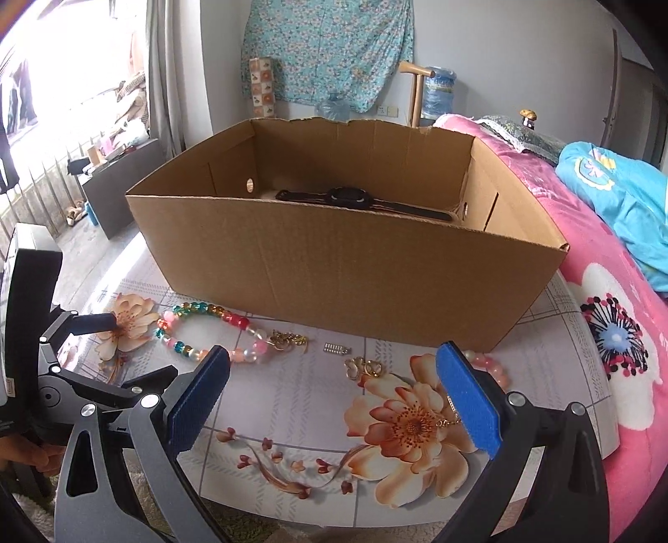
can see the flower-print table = Yes.
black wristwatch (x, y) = <355, 201>
